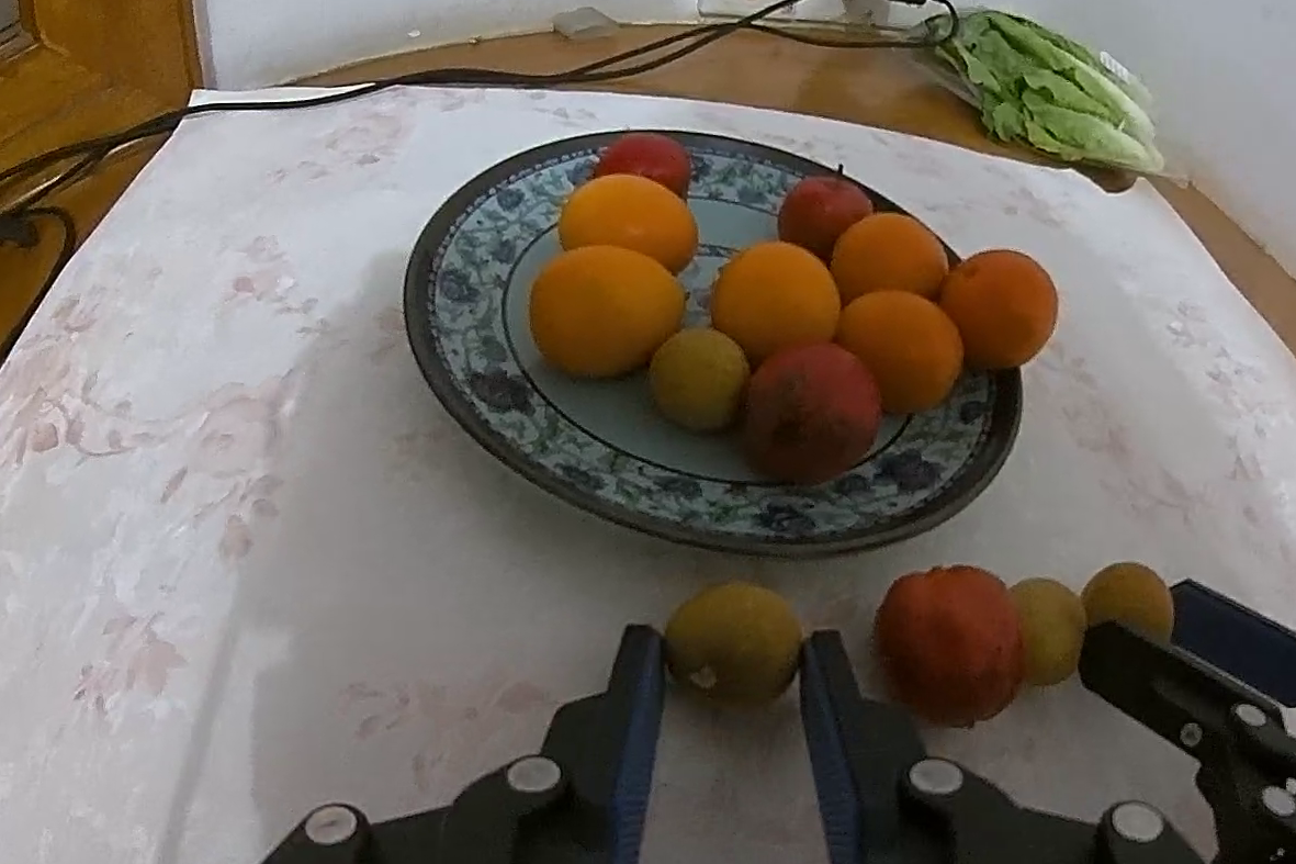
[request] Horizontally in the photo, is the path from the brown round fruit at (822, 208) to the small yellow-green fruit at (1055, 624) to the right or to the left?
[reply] right
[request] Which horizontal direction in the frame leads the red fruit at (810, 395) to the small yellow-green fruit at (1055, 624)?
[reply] right
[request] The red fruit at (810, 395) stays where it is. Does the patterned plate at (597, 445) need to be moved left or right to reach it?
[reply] right
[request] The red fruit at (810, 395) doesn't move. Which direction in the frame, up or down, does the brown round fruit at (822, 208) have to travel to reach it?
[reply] down
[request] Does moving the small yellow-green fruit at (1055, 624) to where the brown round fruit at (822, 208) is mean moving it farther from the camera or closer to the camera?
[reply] farther
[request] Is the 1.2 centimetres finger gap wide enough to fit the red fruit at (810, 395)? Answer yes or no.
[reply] no
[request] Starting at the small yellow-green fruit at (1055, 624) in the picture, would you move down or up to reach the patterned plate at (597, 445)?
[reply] up
